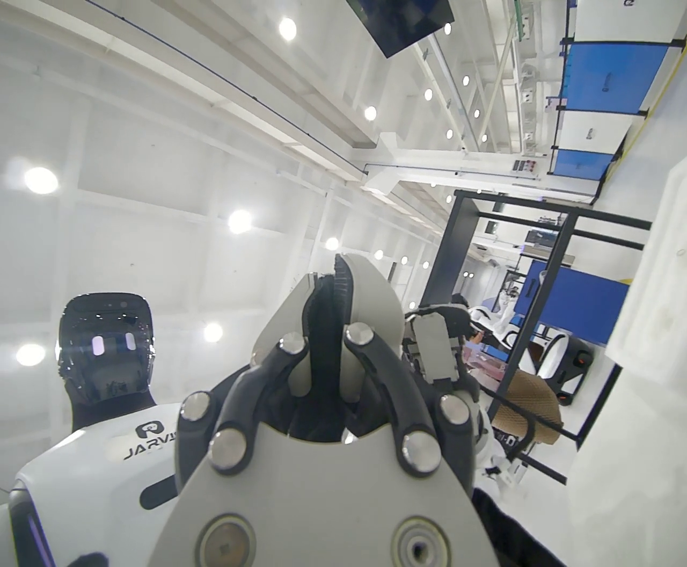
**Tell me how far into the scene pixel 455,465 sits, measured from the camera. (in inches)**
2.4 in, roughly.

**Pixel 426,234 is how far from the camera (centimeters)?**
Its depth is about 611.4 cm.

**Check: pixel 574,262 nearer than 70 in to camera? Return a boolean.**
false

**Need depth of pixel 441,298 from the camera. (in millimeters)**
993 mm or so.

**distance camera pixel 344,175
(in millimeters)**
I'd say 3807 mm.

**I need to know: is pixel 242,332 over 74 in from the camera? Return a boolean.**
true

